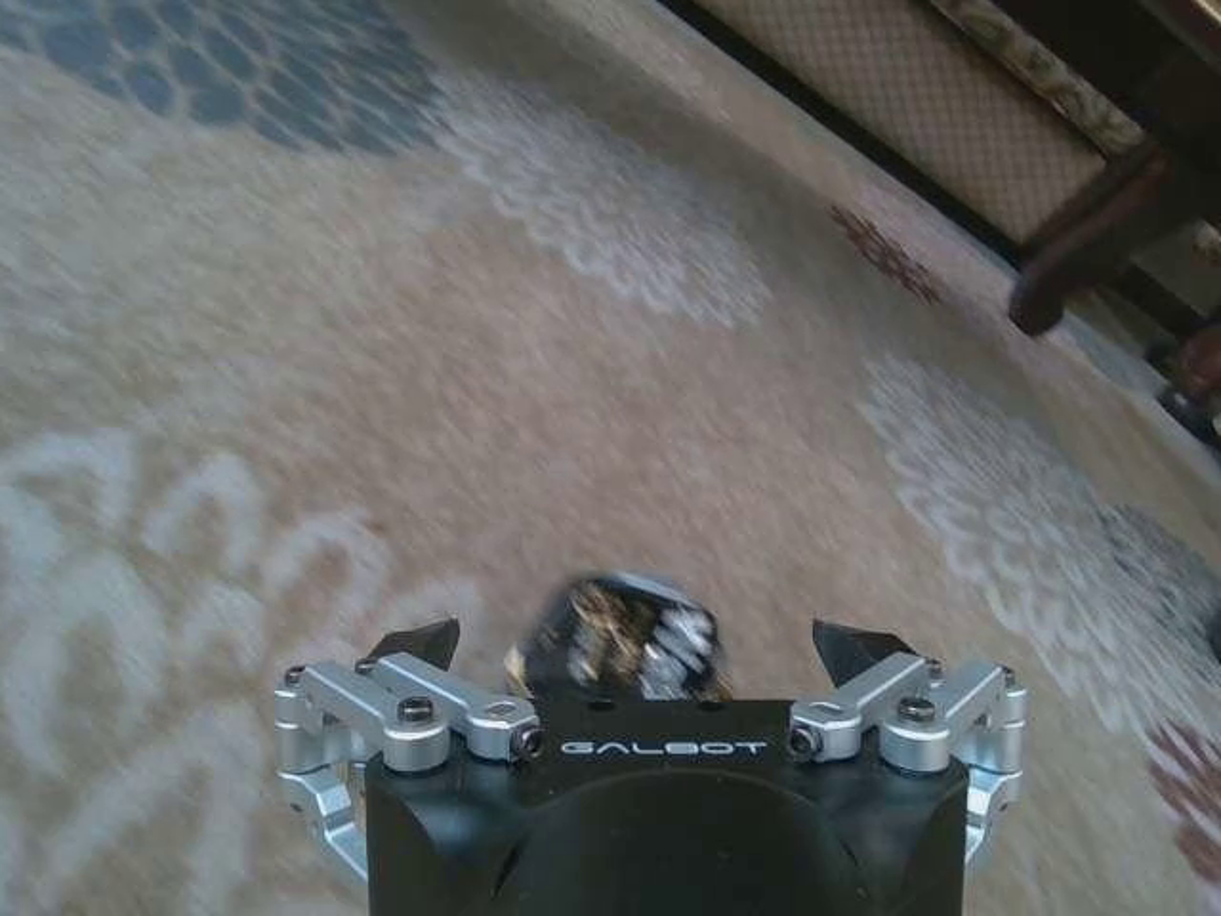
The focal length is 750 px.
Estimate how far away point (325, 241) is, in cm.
38.4
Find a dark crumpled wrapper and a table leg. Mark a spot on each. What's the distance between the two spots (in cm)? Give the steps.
Dark crumpled wrapper: pixel (615, 626), depth ~ 26.0 cm
Table leg: pixel (1078, 258), depth ~ 114.3 cm
Offset across the image ~ 82.2 cm
Depth offset = 114.3 - 26.0 = 88.3 cm
Distance = sqrt(offset across the image**2 + depth offset**2) = sqrt(82.2**2 + 88.3**2) = 120.6 cm
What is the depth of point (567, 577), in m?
0.321
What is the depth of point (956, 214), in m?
1.560
